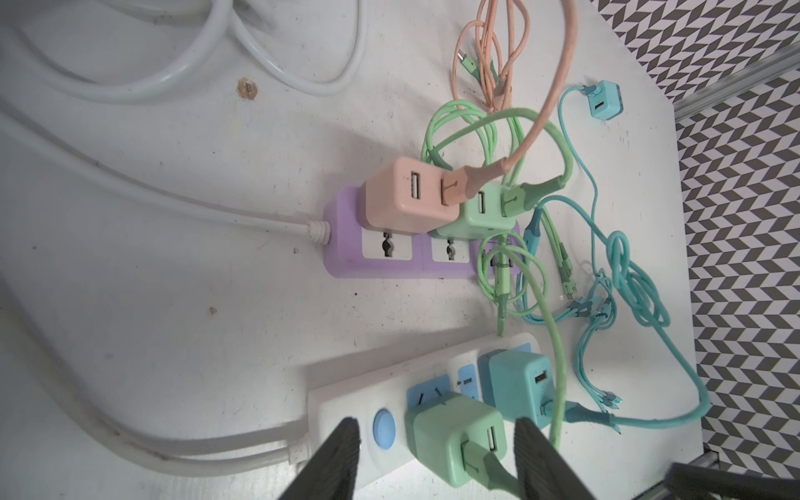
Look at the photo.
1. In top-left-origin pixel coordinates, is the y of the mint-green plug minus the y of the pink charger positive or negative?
positive
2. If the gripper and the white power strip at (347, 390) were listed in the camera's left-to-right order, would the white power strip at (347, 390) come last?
no
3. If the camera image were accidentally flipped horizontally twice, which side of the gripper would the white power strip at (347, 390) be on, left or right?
left
